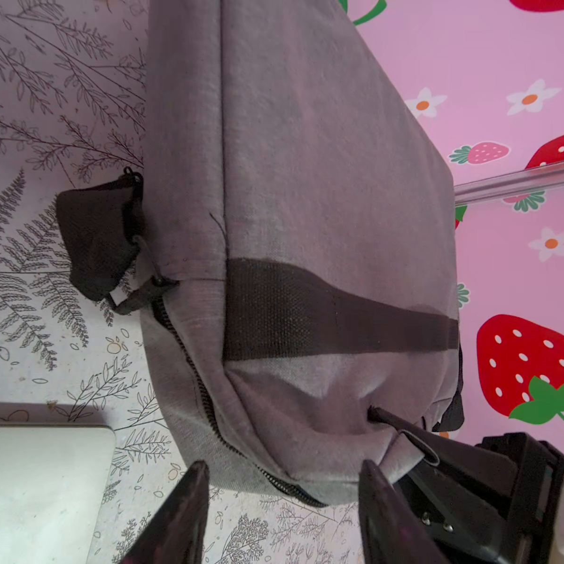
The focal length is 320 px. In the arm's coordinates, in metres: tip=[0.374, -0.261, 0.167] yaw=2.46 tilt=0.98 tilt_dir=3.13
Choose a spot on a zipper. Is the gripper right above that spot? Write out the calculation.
Zipper: pixel (189, 361)
Where the gripper would land: (225, 442)
Error right in the picture ≈ -0.006 m
Error up in the picture ≈ 0.026 m
Picture right, in the arm's axes = (cos(yaw), sin(yaw)) = (cos(2.46), sin(2.46)) = (-0.777, 0.630)
Picture up, in the arm's axes = (-sin(yaw), cos(yaw)) = (-0.630, -0.777)
Move = error right * picture right + error up * picture up = -0.006 * (-0.777, 0.630) + 0.026 * (-0.630, -0.777) = (-0.012, -0.024) m
Target = tip + move = (0.374, -0.261) + (-0.012, -0.024) = (0.362, -0.285) m
Distance to move = sqrt((-0.012)^2 + (-0.024)^2) = 0.027 m
Lined up (within 0.02 m)? 0.027 >= 0.02, so no
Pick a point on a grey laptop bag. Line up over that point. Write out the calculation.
Grey laptop bag: pixel (310, 169)
Where the gripper would land: (225, 442)
Error right in the picture ≈ 0.059 m
Error up in the picture ≈ 0.116 m
Picture right, in the arm's axes = (cos(yaw), sin(yaw)) = (cos(2.46), sin(2.46)) = (-0.777, 0.630)
Picture up, in the arm's axes = (-sin(yaw), cos(yaw)) = (-0.630, -0.777)
Move = error right * picture right + error up * picture up = 0.059 * (-0.777, 0.630) + 0.116 * (-0.630, -0.777) = (-0.119, -0.053) m
Target = tip + move = (0.374, -0.261) + (-0.119, -0.053) = (0.255, -0.314) m
Distance to move = sqrt((-0.119)^2 + (-0.053)^2) = 0.130 m
Lined up before the move (within 0.02 m)? 0.130 >= 0.02, so no
